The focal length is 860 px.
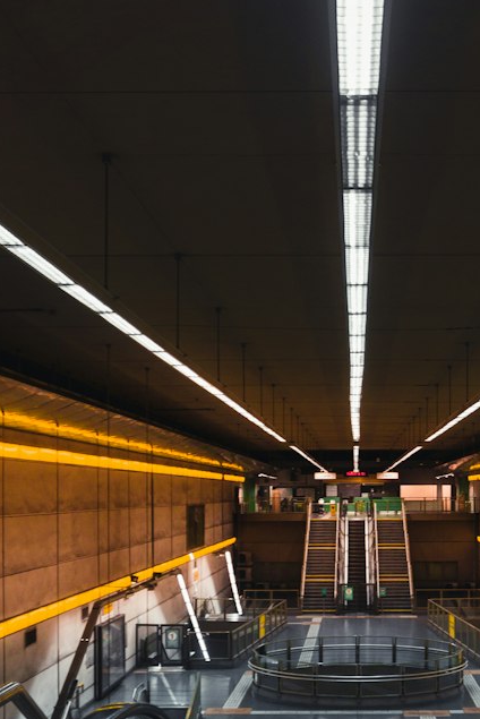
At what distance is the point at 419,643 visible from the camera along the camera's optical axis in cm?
1964

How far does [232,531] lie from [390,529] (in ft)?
21.2

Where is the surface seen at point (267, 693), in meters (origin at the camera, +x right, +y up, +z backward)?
(0.51, -6.68, -16.44)

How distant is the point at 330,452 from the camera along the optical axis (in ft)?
118

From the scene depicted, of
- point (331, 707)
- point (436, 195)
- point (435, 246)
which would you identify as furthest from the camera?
point (331, 707)

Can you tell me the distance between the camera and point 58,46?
462 centimetres

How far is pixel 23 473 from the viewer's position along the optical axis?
527 inches

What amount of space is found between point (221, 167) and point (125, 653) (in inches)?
596

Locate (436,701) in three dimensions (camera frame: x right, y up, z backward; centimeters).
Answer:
(378, -664, -1557)

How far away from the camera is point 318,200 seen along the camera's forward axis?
657 cm

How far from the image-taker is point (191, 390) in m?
15.8

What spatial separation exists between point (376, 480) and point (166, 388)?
23706mm

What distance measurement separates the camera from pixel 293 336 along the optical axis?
37.7 feet

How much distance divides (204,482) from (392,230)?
22372mm

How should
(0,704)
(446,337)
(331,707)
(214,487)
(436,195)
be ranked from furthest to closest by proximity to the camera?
(214,487) → (331,707) → (446,337) → (436,195) → (0,704)

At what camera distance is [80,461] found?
595 inches

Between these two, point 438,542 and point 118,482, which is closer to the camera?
point 118,482

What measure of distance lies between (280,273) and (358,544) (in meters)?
27.2

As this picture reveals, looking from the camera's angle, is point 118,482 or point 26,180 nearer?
point 26,180

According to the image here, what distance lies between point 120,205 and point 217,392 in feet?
13.1

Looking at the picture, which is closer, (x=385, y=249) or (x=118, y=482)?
(x=385, y=249)

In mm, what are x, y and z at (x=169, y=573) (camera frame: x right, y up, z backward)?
(-1887, -5753, -22767)

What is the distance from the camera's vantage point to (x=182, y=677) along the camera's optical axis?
50.9 ft
